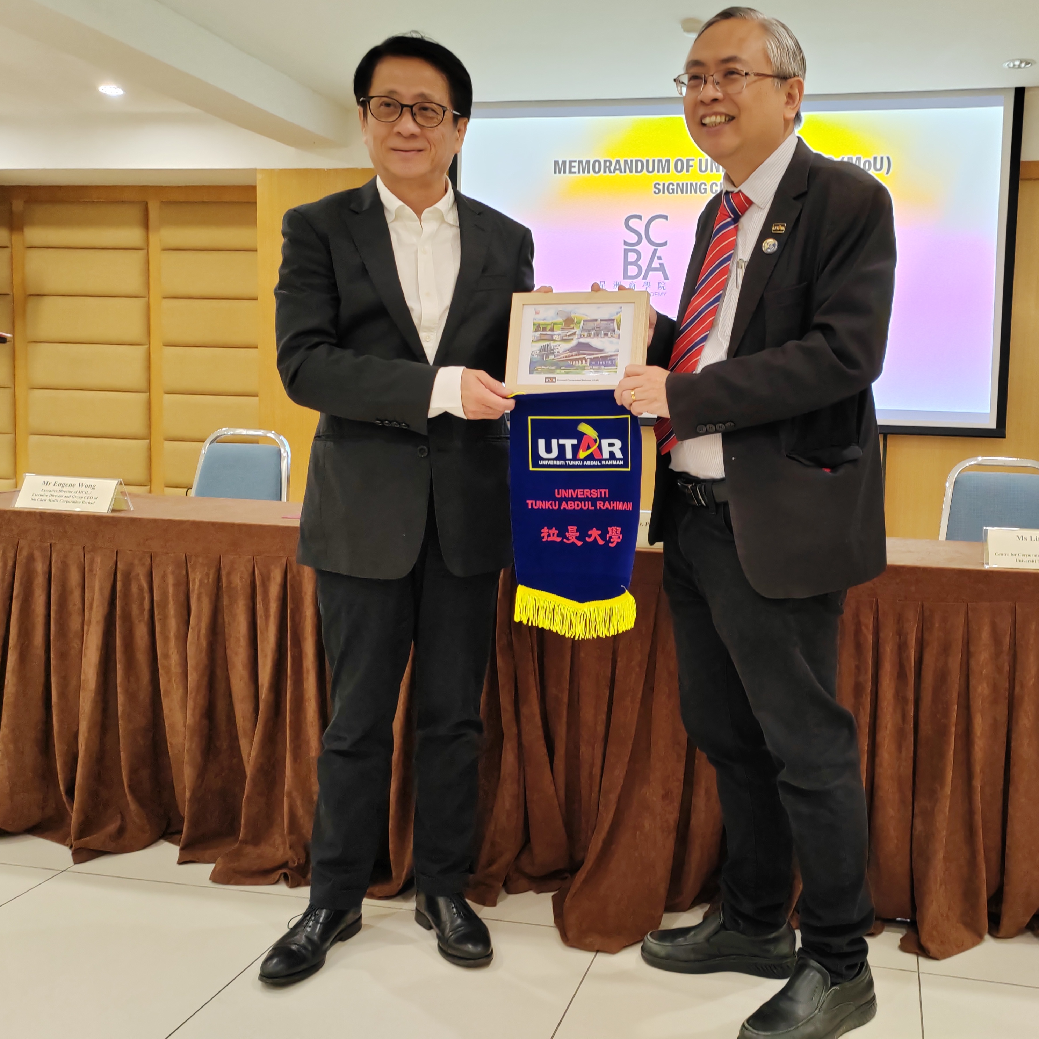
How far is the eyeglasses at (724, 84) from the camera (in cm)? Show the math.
Opposite edges: (675, 86), (787, 76)
Physical span: about 18.5 cm
Span in pixels = sqrt((787 - 675)^2 + (86 - 76)^2) = 112 px
Focal length: about 1120 px
Depth = focal length * physical span / span in pixels = 1120 * 18.5 / 112 = 185.0 cm
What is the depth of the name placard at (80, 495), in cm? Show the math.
Opposite edges: (18, 493), (130, 500)
Physical span: about 26.2 cm
Span in pixels = sqrt((130 - 18)^2 + (500 - 493)^2) = 112 px
Depth = focal length * physical span / span in pixels = 1120 * 26.2 / 112 = 262.0 cm
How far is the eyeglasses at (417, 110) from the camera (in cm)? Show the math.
Opposite edges: (359, 101), (451, 112)
Physical span: about 15.7 cm
Span in pixels = sqrt((451 - 359)^2 + (112 - 101)^2) = 93 px
Depth = focal length * physical span / span in pixels = 1120 * 15.7 / 93 = 189.1 cm
